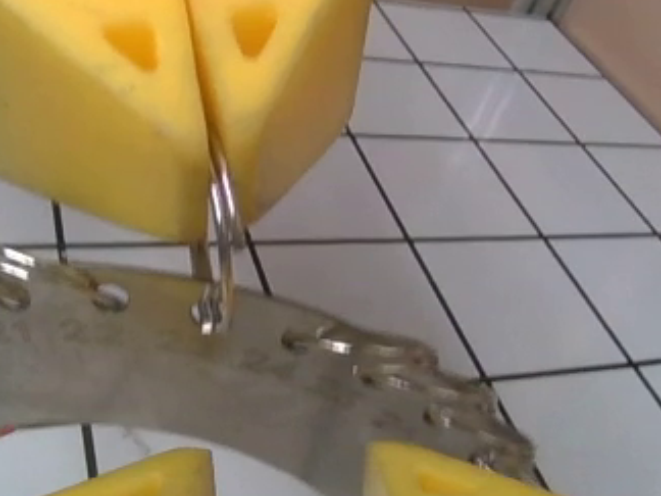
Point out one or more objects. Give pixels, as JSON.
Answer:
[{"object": "keyring", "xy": [221, 229]}]

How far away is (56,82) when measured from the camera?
0.256 ft

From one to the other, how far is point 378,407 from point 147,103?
0.052 meters

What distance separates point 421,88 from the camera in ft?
2.031

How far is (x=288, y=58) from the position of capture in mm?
79

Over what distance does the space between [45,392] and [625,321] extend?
1.445ft

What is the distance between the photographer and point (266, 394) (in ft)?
0.340

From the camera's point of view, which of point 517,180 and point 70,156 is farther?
point 517,180

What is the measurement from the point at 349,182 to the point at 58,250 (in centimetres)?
19.1

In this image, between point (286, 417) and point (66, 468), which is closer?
point (286, 417)

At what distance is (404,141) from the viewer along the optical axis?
558 millimetres

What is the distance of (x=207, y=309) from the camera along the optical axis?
9.4cm

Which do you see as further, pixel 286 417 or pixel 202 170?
pixel 286 417

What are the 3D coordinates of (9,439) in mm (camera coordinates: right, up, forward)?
(-126, -75, 311)

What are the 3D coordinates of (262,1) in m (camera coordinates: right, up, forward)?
(-0.007, 0.025, 0.080)

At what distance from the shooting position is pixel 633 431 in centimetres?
42.5

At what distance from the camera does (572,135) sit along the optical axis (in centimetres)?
64.0

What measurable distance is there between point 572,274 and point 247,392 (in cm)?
43.2
